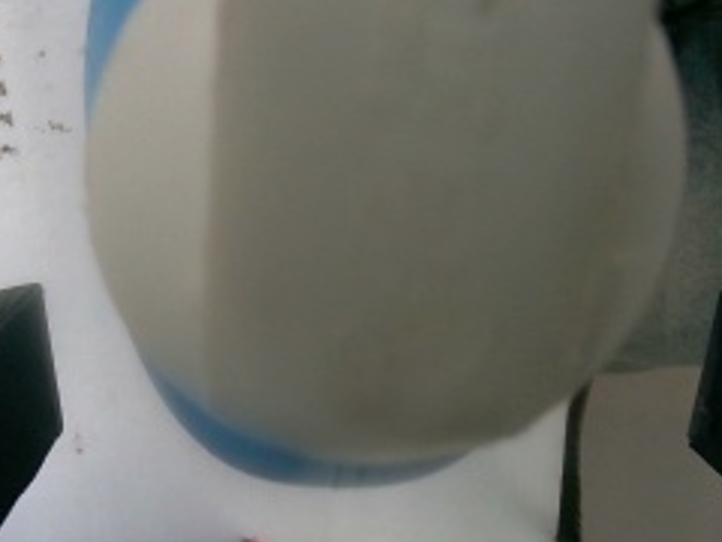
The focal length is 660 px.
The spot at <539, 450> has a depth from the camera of 29.7 cm.
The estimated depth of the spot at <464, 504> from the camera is 30.4 cm.
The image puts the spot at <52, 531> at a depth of 30.0 cm.
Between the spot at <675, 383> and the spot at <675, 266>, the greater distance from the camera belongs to the spot at <675, 383>.
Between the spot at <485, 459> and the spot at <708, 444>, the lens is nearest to the spot at <708, 444>.
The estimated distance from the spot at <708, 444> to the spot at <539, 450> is 21.5 cm.
